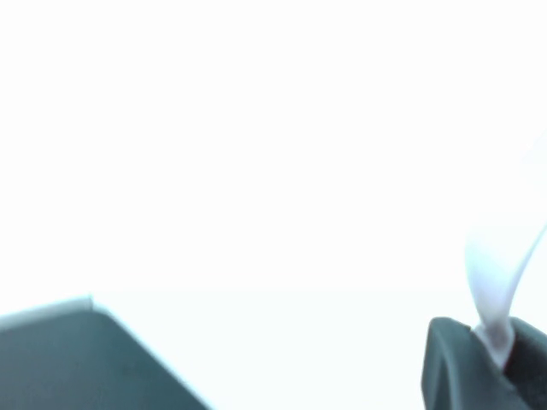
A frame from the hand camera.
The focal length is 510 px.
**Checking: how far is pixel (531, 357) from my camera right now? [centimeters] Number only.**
9.9

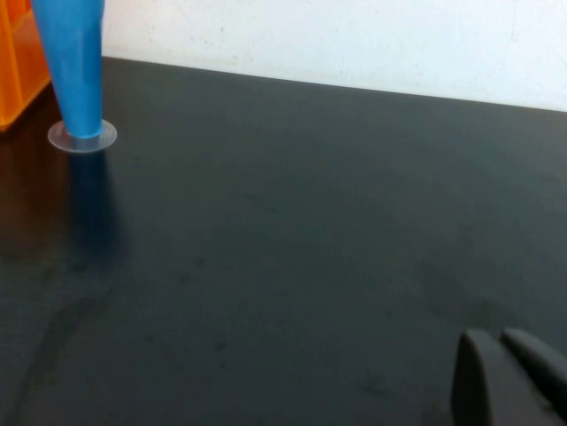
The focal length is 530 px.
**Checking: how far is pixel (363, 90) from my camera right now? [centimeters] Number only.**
42.7

